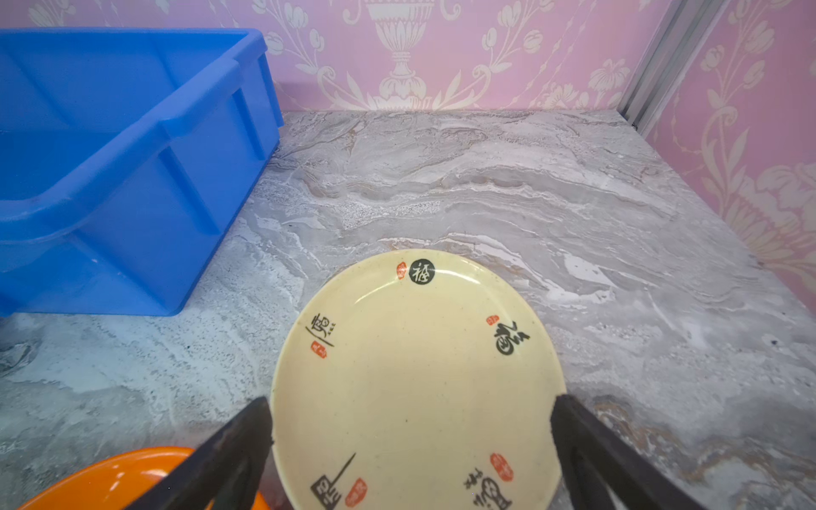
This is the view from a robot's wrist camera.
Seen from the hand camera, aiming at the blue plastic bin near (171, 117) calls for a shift up.
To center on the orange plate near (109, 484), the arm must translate left.
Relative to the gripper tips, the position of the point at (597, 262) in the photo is higher.
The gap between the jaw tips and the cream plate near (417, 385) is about 7 cm.
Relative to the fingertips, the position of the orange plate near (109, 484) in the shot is lower.
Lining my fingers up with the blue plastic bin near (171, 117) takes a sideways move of 13 cm left.
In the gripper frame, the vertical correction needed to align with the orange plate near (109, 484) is 6 cm down.
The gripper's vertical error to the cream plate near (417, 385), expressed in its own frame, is 5 cm down.
